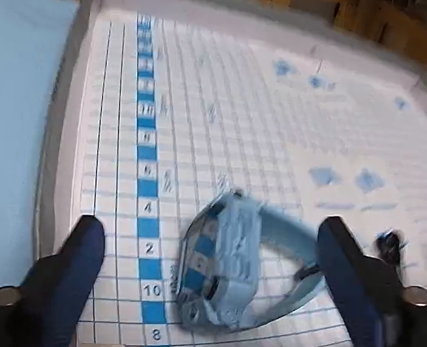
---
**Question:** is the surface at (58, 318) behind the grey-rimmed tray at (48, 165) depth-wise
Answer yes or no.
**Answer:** no

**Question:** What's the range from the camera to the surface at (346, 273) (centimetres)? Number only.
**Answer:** 9.3

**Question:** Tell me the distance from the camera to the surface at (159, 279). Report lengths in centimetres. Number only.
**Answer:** 14.9

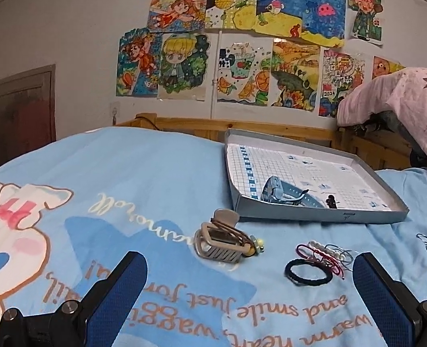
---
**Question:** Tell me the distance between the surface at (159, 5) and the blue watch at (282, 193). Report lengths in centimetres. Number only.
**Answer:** 126.9

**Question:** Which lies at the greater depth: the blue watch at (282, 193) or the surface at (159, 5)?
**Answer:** surface at (159, 5)

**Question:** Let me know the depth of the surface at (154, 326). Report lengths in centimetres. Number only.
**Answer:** 17.1

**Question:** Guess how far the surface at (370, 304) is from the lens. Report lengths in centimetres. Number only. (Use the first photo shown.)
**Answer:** 7.8

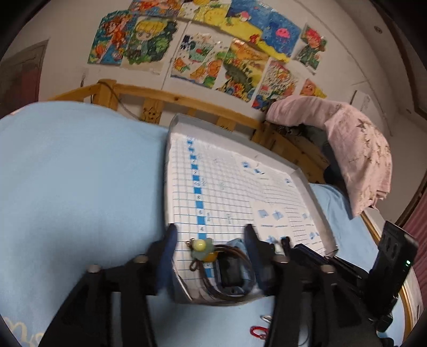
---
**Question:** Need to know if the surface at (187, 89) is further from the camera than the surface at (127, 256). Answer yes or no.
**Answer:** yes

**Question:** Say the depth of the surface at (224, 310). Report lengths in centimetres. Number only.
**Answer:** 13.7

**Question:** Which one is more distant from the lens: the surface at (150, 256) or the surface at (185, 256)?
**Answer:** surface at (185, 256)

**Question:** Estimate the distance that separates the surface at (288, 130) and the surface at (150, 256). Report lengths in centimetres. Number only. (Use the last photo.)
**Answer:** 91.1

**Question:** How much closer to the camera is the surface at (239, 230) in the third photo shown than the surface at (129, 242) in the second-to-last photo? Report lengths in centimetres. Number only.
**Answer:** 5.6

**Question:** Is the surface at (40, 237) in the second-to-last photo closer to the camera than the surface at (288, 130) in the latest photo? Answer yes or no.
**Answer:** yes

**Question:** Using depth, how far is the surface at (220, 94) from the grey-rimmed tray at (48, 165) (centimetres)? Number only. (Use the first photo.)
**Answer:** 12.7

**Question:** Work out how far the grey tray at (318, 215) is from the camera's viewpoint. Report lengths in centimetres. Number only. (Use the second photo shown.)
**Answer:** 34.7

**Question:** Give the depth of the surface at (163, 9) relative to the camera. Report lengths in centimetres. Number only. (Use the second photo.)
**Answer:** 110.6

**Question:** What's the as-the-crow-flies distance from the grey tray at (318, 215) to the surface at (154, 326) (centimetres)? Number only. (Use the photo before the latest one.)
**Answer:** 28.0

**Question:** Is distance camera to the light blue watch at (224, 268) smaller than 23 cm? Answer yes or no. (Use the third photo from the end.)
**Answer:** yes

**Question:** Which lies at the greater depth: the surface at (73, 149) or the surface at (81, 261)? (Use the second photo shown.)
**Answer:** surface at (73, 149)

